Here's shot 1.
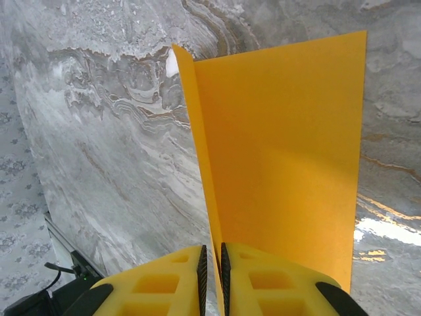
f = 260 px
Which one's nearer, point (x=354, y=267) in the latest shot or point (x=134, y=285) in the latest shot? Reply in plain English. Weighing point (x=354, y=267) in the latest shot against point (x=134, y=285) in the latest shot for camera distance, the nearer is point (x=134, y=285) in the latest shot.
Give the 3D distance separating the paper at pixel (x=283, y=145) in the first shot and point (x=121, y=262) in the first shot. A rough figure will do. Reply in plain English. Measured point to point, the paper at pixel (x=283, y=145) in the first shot and point (x=121, y=262) in the first shot are 12 in apart.
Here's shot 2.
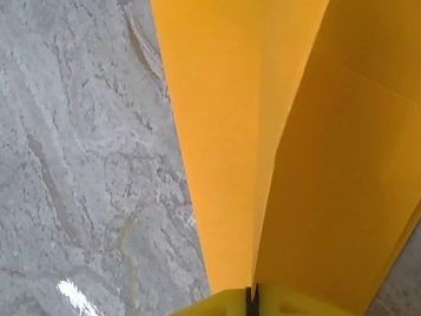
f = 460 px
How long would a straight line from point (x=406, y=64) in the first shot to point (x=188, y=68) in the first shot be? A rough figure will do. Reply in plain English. The real-world distance between point (x=406, y=64) in the first shot and point (x=188, y=68) in the first shot is approximately 4 in.
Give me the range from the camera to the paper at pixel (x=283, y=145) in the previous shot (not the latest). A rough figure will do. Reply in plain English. In camera coordinates, the paper at pixel (x=283, y=145) in the previous shot (not the latest) has a depth of 5 in.
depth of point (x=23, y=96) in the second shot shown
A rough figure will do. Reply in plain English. The camera sees point (x=23, y=96) in the second shot shown at a depth of 7 in.
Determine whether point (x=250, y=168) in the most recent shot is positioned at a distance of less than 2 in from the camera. No.
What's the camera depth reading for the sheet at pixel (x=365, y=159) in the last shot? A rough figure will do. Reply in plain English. From where the picture was taken, the sheet at pixel (x=365, y=159) in the last shot is about 4 in away.
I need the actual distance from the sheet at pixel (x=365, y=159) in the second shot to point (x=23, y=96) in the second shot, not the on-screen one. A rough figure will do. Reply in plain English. A straight line from the sheet at pixel (x=365, y=159) in the second shot to point (x=23, y=96) in the second shot would be 5 in long.
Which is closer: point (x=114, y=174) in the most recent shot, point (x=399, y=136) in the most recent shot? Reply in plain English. Of point (x=114, y=174) in the most recent shot and point (x=399, y=136) in the most recent shot, the camera is closer to point (x=399, y=136) in the most recent shot.
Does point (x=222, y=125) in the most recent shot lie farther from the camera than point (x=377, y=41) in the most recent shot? Yes.
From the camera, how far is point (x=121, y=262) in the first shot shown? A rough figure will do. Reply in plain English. In camera coordinates, point (x=121, y=262) in the first shot shown has a depth of 14 in.
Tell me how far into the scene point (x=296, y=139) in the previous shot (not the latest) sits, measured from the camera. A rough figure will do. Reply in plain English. Point (x=296, y=139) in the previous shot (not the latest) is at a depth of 5 in.
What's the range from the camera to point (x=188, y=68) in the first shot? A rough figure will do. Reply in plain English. The scene depth at point (x=188, y=68) in the first shot is 6 in.
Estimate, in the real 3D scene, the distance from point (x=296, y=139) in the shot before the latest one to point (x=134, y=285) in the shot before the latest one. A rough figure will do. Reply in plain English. The vector from point (x=296, y=139) in the shot before the latest one to point (x=134, y=285) in the shot before the latest one has a length of 4 in.
